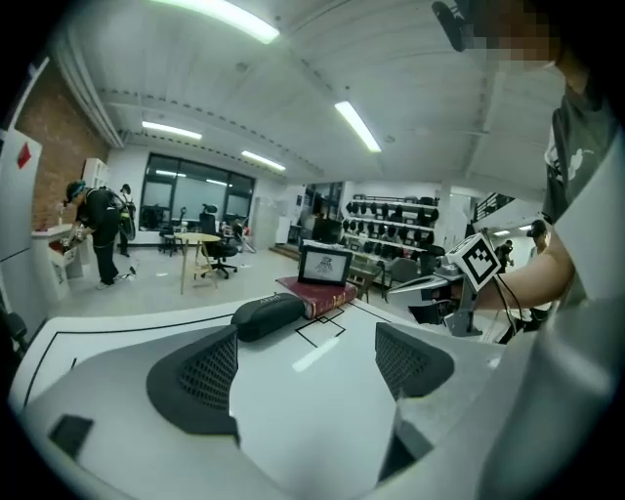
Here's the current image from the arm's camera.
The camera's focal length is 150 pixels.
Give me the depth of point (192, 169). 3307 mm
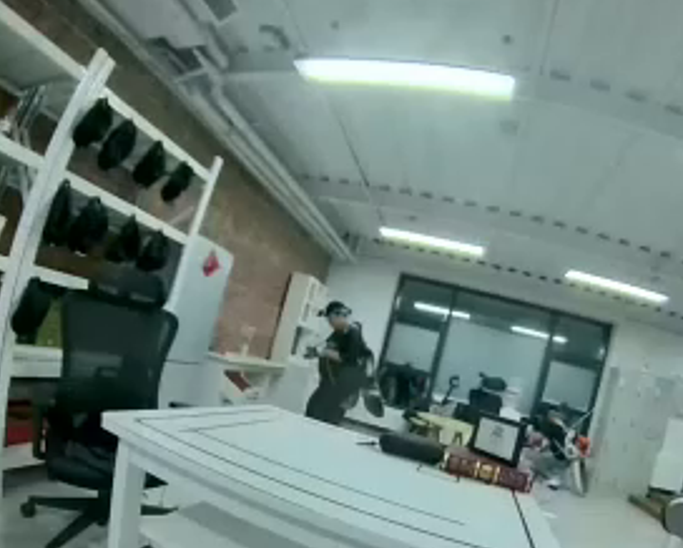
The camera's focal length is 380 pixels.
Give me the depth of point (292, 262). 5196 mm
